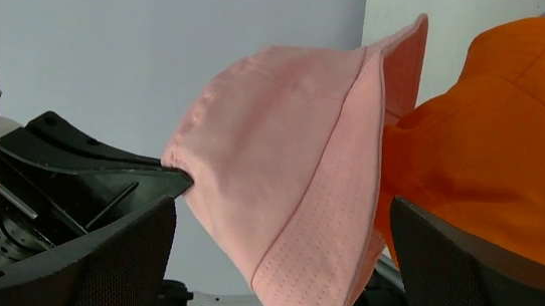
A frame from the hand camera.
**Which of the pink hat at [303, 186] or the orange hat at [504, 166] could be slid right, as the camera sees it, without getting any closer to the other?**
The orange hat.

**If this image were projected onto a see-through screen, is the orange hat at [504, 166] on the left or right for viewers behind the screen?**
Left.

